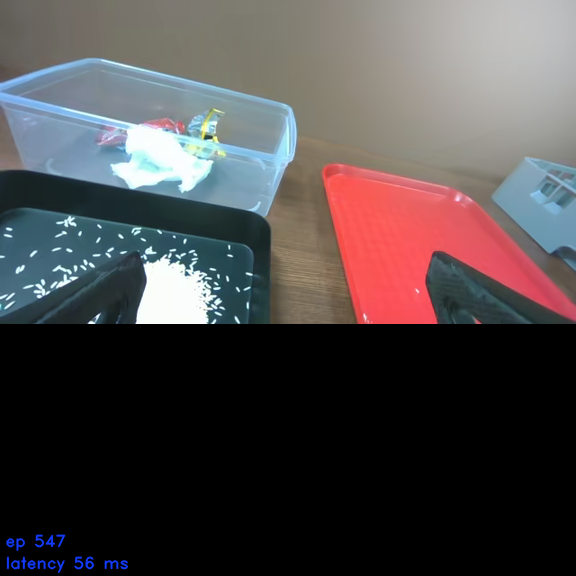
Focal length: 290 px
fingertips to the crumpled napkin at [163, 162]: 279 mm.
